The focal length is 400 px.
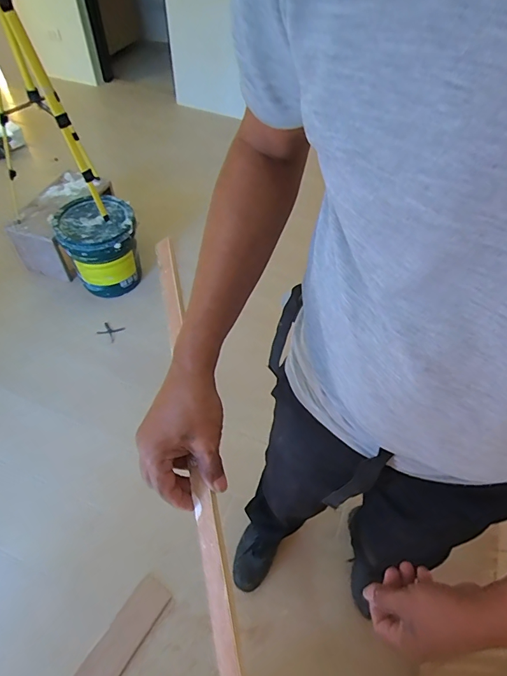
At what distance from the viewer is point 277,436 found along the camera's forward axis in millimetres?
628

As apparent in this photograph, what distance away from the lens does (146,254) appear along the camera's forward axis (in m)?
1.863

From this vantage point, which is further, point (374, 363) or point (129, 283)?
point (129, 283)

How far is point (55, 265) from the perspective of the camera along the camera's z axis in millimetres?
1663

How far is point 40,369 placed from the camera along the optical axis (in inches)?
56.51

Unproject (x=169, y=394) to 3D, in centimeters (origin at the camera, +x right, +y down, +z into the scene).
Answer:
(-7.9, 5.3, 37.1)

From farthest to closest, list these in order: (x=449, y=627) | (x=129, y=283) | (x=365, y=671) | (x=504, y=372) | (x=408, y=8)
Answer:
(x=129, y=283) > (x=365, y=671) > (x=449, y=627) > (x=504, y=372) > (x=408, y=8)

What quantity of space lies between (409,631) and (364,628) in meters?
0.777

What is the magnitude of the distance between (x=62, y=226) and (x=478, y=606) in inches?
62.57

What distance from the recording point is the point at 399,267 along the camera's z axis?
0.225 meters

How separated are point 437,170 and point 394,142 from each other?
25 millimetres

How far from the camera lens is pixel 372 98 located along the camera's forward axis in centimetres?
18.5

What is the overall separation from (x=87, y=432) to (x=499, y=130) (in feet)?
4.832

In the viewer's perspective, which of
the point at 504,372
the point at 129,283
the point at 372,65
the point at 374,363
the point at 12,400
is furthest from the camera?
the point at 129,283

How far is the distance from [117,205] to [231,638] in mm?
1504

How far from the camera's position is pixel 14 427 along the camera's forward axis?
1310mm

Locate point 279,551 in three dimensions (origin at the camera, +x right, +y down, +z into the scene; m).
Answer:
(0.073, 0.604, 1.122)

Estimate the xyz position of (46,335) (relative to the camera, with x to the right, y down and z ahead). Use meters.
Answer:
(-0.800, -0.011, 1.533)

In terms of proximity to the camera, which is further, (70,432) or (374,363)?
(70,432)

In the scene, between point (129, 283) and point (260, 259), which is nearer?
point (260, 259)

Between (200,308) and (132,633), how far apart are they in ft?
3.420

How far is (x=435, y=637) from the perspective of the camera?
1.228ft

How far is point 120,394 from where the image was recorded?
1479mm
